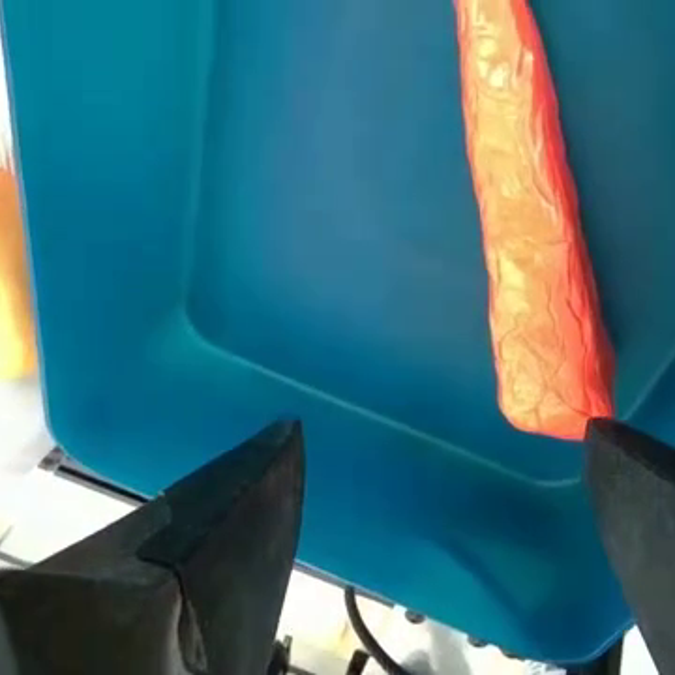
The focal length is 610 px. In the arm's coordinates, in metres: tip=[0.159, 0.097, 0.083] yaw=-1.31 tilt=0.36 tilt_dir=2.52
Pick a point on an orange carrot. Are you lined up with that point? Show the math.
Orange carrot: at (535, 263)
Spot straight below the gripper: (496, 285)
Offset right in the image ≈ 0.010 m
Offset up in the image ≈ 0.008 m
Image right, in the arm's axes = (cos(yaw), sin(yaw)) = (cos(-1.31), sin(-1.31)) = (0.258, -0.966)
Image up, in the arm's axes = (-sin(yaw), cos(yaw)) = (0.966, 0.258)
Move = offset right × image right + offset up × image up = 0.010 × (0.258, -0.966) + 0.008 × (0.966, 0.258) = (0.010, -0.008) m
Target = tip + move = (0.159, 0.097) + (0.010, -0.008) = (0.169, 0.089) m
Length of the move = √(0.010² + (-0.008)²) = 0.013 m
Lined up (within 0.02 m)? 0.013 < 0.02, so yes
